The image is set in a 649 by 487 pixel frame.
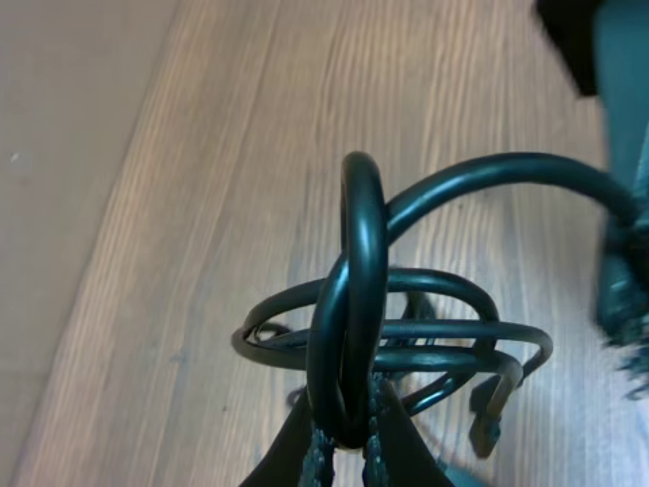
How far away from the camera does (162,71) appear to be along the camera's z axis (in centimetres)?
60.1

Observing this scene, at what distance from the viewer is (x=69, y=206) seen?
50.3cm

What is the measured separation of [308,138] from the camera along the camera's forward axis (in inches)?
18.50

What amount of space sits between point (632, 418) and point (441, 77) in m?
0.339

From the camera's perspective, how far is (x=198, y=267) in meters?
0.462

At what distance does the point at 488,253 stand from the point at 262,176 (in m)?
0.246

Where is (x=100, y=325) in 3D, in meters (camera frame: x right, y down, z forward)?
(-0.235, 0.086, 0.481)

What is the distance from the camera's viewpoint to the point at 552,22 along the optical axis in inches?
4.60

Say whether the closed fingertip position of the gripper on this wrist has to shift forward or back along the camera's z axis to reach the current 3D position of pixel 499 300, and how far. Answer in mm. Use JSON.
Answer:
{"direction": "forward", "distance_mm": 245}

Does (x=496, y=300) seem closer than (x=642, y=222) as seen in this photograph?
No

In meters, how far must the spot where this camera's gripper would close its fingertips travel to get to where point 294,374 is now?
0.299

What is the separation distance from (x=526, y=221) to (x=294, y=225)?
0.702 ft

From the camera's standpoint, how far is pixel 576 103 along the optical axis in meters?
0.375

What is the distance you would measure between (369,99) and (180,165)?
232 millimetres

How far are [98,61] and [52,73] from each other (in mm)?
64

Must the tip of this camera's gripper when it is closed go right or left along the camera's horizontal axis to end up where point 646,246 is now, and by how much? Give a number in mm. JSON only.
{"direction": "right", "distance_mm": 58}

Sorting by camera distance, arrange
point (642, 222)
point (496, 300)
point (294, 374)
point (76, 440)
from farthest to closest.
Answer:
point (76, 440) > point (294, 374) > point (496, 300) > point (642, 222)

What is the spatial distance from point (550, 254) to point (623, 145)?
27.8cm

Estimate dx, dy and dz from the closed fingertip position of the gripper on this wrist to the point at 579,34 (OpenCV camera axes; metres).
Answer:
(0.064, -0.092, 0.021)

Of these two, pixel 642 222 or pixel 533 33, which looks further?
pixel 533 33

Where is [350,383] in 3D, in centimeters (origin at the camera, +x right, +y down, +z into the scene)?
(0.5, 2.6, 8.0)

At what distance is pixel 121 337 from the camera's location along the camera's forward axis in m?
0.465

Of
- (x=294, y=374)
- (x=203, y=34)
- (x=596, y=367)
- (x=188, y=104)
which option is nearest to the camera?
(x=596, y=367)

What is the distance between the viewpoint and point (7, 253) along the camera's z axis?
17.62 inches

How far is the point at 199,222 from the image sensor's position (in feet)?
1.582

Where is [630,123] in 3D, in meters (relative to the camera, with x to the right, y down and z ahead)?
(0.064, -0.025, 0.087)

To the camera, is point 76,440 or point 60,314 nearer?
point 76,440
